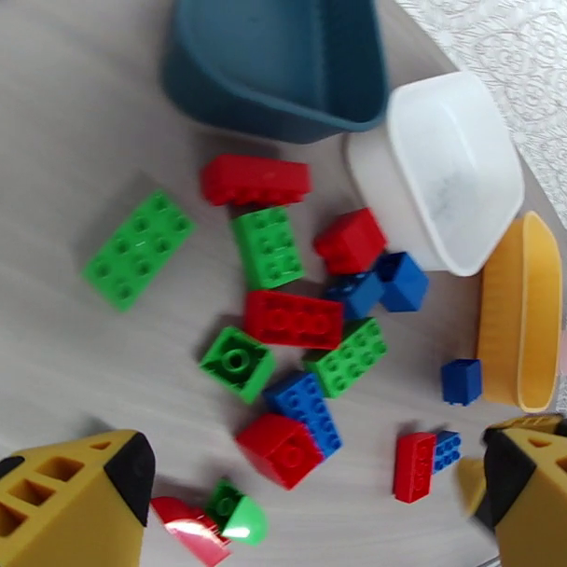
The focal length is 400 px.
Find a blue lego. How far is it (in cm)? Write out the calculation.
Pixel: (402, 276)
Edges: (397, 253), (408, 311)
Size in pixels = sqrt((408 - 397)^2 + (311 - 253)^2) = 59 px
Physical size: about 4.8 cm
Distance = focal length * physical size / size in pixels = 400 * 4.8 / 59 = 32.5 cm
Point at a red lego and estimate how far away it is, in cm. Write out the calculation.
Pixel: (280, 317)
Edges: (290, 345), (296, 296)
Size in pixels = sqrt((296 - 290)^2 + (345 - 296)^2) = 49 px
Physical size: about 3.2 cm
Distance = focal length * physical size / size in pixels = 400 * 3.2 / 49 = 26.1 cm
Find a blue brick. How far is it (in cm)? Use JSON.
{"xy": [296, 396], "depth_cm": 24.1}
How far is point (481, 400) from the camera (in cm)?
43.5
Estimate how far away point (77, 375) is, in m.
0.180
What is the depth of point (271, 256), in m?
0.245
